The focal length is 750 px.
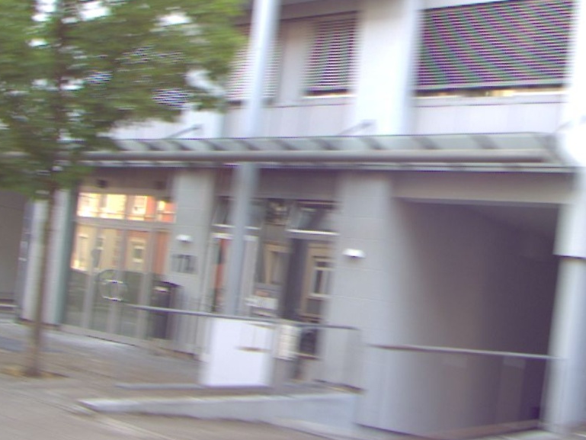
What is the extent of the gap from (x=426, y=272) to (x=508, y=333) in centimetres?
382

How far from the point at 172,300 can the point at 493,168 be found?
6406mm

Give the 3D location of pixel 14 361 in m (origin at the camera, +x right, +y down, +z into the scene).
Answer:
(-3.95, 1.98, 11.49)

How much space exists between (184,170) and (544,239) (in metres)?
7.49

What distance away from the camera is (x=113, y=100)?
9.41 meters

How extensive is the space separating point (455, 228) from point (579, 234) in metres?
3.72

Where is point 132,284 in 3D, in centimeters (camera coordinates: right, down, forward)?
(-316, 130, 1590)

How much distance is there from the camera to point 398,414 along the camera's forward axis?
12224 mm

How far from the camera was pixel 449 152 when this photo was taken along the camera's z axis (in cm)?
1140

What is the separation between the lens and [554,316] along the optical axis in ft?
56.8

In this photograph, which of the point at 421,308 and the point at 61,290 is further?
the point at 61,290

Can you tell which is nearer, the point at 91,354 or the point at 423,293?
the point at 423,293

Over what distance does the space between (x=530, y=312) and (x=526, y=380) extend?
1526 mm

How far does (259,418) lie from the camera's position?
32.1 feet

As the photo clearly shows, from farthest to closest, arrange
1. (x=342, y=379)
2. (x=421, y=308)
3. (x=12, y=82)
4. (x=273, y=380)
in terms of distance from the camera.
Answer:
1. (x=421, y=308)
2. (x=342, y=379)
3. (x=273, y=380)
4. (x=12, y=82)

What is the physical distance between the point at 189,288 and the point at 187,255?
1.95 feet

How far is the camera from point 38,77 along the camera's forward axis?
849 cm

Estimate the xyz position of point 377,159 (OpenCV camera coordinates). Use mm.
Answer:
(1173, -798, 10494)

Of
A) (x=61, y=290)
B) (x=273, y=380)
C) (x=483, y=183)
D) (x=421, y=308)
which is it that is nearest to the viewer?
(x=273, y=380)

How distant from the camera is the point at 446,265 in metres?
13.2

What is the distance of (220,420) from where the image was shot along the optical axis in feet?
30.3

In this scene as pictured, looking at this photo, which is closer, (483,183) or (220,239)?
(483,183)

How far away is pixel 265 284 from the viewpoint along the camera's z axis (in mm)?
16301
